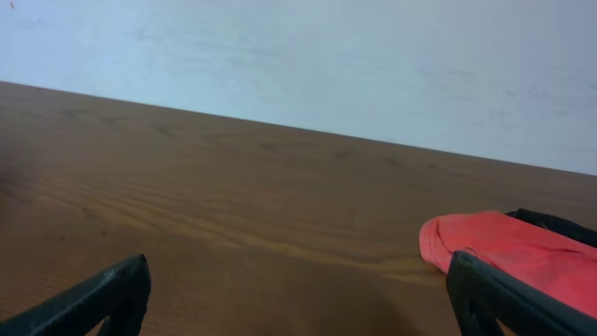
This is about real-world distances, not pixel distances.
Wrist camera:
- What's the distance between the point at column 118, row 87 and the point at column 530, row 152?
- Around 83.9 cm.
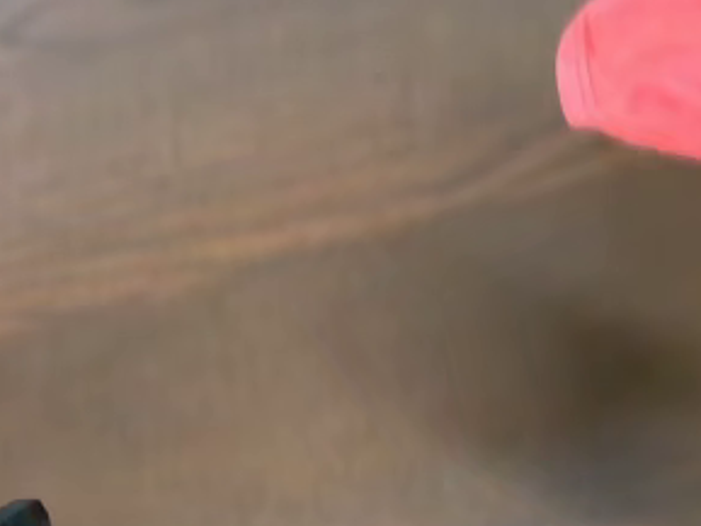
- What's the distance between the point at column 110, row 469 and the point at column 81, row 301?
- Around 9.7 cm.
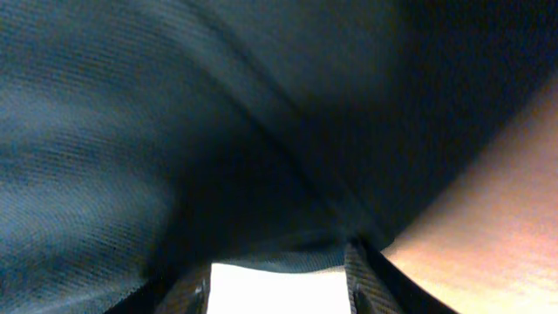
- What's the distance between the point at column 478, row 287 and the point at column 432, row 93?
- Around 7.5 cm.
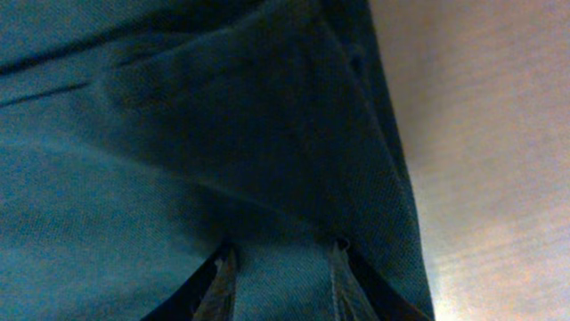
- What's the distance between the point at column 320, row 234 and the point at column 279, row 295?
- Around 2.8 cm.
